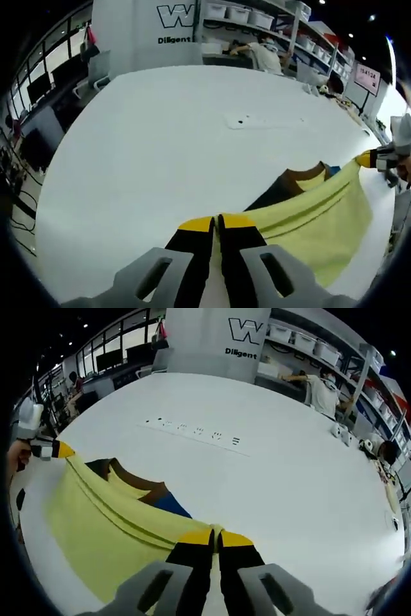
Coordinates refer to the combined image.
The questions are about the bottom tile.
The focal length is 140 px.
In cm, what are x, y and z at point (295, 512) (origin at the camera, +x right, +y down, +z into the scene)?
(13.8, 7.5, 18.9)

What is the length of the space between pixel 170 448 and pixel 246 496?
0.554 ft

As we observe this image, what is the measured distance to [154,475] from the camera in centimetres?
21.2

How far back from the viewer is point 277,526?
175 millimetres

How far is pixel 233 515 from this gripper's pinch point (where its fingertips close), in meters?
0.06

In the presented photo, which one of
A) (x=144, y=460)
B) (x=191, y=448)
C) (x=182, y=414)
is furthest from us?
(x=182, y=414)

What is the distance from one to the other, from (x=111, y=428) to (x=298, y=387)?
1.94 metres

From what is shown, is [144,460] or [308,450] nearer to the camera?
[144,460]

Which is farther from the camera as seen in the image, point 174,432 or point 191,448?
point 174,432

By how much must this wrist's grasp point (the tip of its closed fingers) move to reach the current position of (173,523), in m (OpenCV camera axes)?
(-0.054, 0.004, 0.004)

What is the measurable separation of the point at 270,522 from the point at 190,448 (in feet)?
0.64

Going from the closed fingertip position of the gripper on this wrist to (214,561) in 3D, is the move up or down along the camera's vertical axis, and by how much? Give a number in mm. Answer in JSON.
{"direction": "down", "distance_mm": 57}

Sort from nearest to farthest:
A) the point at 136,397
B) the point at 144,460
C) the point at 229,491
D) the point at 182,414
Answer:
the point at 229,491, the point at 144,460, the point at 182,414, the point at 136,397

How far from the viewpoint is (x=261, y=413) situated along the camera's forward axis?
397 millimetres

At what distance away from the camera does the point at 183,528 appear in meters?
0.13

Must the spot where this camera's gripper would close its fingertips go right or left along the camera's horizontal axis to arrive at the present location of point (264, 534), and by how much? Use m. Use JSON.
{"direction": "right", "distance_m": 0.061}

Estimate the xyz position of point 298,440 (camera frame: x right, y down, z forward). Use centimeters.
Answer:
(24.1, -7.9, 32.6)

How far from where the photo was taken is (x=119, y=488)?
183 mm

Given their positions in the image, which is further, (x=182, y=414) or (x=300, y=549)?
(x=182, y=414)

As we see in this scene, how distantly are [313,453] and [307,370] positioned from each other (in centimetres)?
237.8

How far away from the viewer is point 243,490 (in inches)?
8.29

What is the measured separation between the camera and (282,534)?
0.17m

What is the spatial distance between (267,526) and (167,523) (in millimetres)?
137

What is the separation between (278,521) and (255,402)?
437 mm

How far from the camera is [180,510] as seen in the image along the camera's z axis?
175mm

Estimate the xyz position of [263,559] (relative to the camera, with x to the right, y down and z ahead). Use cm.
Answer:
(6.7, 12.2, 14.2)

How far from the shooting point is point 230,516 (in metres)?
0.18
